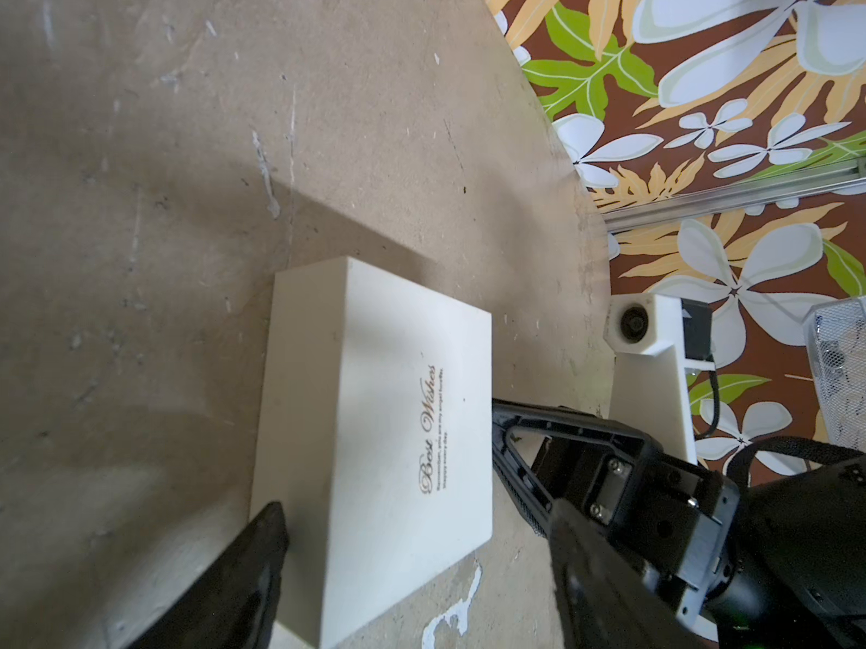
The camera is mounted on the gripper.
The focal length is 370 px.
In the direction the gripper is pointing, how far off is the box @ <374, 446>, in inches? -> roughly 0.6 inches
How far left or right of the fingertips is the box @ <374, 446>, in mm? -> 14 millimetres to the left
